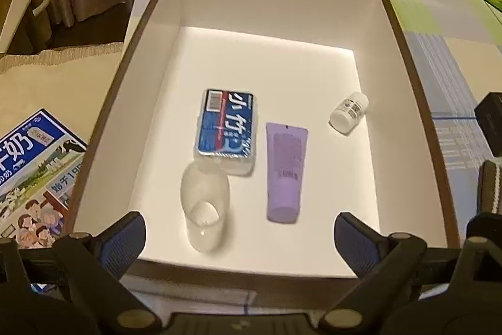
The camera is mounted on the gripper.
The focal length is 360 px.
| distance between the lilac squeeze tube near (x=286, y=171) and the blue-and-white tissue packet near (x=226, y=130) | 66 mm. |
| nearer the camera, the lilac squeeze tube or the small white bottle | The lilac squeeze tube. |
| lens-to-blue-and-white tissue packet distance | 330 mm. |
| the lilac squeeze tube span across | 34 mm. |
